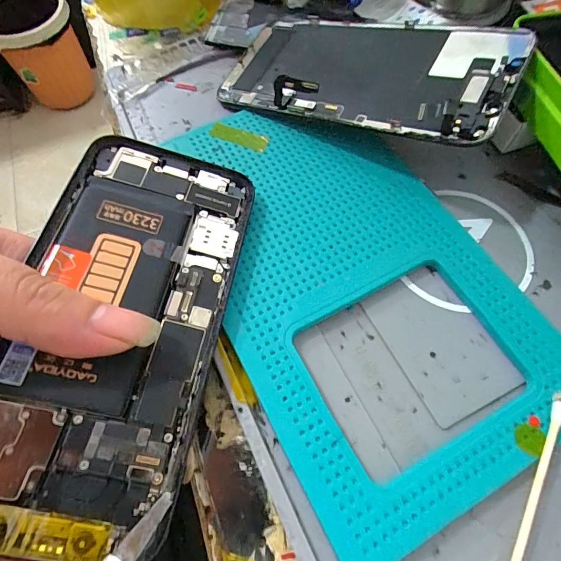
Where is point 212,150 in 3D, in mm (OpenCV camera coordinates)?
(-35, -66, 186)

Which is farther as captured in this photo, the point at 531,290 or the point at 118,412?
the point at 531,290

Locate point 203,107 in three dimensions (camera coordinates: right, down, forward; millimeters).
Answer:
(-43, -96, 202)

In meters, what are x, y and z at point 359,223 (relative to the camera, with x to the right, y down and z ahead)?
(0.035, -0.025, 0.161)

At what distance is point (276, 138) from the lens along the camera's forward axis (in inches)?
7.29

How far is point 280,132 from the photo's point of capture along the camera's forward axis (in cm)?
18.6

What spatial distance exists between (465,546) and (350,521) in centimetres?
3.7

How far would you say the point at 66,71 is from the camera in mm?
1248

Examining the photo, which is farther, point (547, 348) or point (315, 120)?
point (315, 120)

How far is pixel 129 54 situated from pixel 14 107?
143.4 cm

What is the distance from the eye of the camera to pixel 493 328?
5.50 inches

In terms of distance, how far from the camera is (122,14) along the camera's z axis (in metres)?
0.253

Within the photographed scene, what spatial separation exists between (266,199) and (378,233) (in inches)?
2.08

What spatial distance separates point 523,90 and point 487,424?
13.9 centimetres

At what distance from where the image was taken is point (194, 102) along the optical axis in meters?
0.206

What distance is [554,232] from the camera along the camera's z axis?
16.2cm

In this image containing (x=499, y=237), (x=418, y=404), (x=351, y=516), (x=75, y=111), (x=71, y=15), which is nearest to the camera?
(x=351, y=516)

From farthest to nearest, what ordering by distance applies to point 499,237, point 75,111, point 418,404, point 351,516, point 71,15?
point 75,111
point 71,15
point 499,237
point 418,404
point 351,516

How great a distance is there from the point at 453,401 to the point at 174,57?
24.5cm

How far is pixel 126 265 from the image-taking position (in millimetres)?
135

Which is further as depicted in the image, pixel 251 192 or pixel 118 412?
pixel 251 192

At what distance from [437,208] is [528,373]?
0.252 ft

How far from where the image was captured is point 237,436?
131 millimetres
